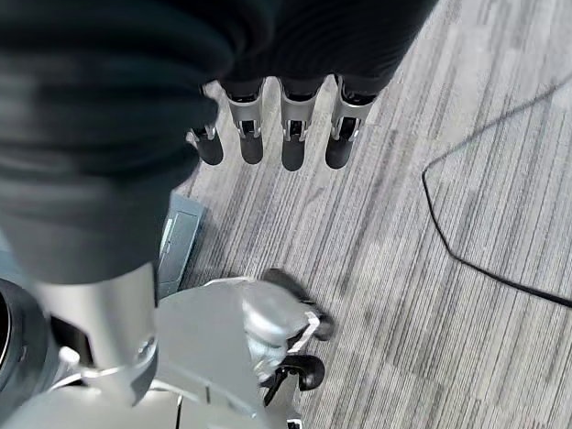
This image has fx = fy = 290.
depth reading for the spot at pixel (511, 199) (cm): 60
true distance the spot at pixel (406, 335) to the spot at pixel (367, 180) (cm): 32
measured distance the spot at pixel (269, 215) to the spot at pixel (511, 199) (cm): 48
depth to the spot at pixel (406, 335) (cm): 57
